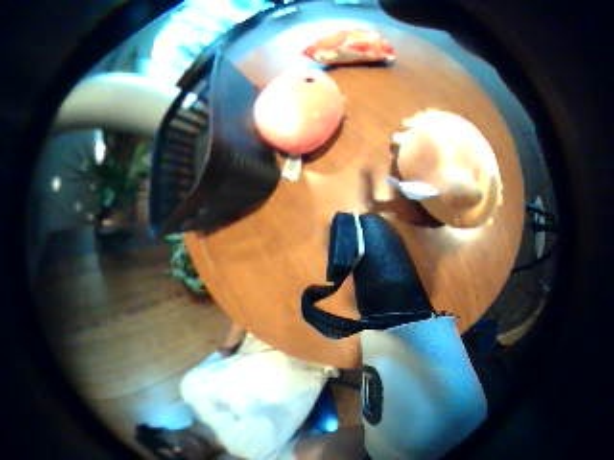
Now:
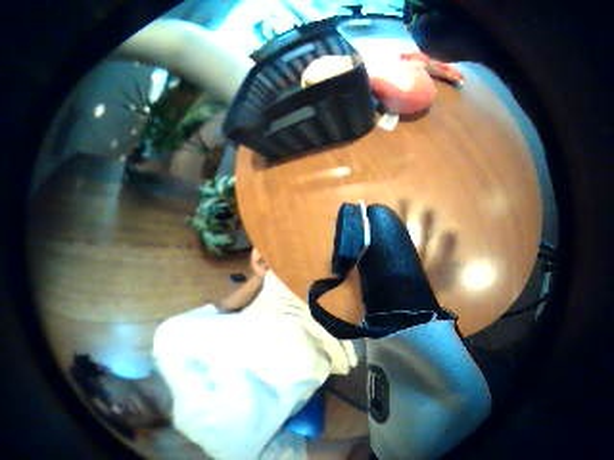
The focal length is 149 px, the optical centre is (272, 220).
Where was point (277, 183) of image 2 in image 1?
[217, 252]
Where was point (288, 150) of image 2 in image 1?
[212, 224]
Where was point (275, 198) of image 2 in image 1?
[217, 269]
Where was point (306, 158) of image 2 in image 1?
[230, 226]
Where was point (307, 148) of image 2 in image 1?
[229, 218]
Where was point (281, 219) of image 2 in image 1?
[227, 288]
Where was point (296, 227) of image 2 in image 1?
[240, 294]
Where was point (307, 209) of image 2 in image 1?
[243, 279]
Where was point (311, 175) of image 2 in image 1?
[237, 246]
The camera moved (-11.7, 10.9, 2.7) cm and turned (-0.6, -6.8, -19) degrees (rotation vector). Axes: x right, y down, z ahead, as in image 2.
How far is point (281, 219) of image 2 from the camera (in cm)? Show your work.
Match in image 1: (227, 288)
Lens distortion: too large to triangulate
Depth by eye ≈ 27.5 cm
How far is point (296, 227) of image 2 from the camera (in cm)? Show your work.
Match in image 1: (240, 294)
Lens distortion: too large to triangulate
Depth by eye ≈ 25.4 cm
